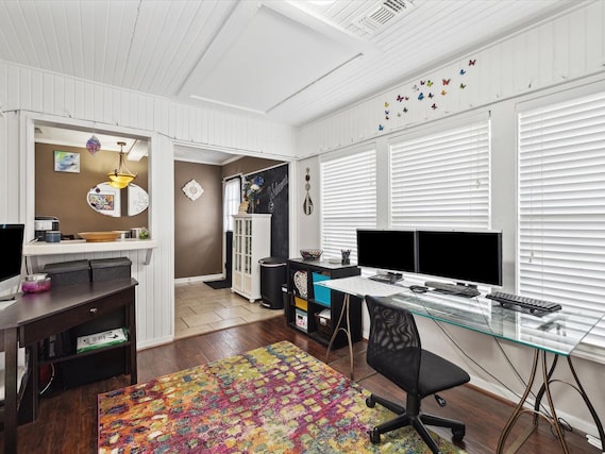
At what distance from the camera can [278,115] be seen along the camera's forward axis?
12.5 feet

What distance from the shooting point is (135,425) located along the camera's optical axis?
1.90m

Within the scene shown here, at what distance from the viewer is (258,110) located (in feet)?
12.0

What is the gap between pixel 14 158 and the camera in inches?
98.7

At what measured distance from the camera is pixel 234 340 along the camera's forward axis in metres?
3.29

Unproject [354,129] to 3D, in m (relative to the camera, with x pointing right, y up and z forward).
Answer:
(0.60, 1.13, 3.41)

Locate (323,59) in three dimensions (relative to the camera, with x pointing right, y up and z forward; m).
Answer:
(0.18, 1.41, 2.48)

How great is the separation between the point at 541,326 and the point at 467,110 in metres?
1.69

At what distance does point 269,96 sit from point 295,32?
116 cm

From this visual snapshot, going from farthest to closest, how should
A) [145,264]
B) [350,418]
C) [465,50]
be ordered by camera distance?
[145,264] > [465,50] > [350,418]

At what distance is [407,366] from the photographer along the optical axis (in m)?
1.66

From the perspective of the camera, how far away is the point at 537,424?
1.95m

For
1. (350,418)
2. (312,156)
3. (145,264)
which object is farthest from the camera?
(312,156)

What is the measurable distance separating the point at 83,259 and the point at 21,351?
82cm

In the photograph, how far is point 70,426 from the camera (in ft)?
6.29

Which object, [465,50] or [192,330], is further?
[192,330]

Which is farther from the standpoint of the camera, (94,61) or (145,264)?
(145,264)

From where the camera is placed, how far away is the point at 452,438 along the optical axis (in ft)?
6.00

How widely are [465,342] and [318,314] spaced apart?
149 cm

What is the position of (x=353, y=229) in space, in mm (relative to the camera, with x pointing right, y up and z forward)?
(603, -25, 3518)

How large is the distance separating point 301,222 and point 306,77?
80.9 inches

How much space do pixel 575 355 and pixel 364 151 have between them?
7.98 feet
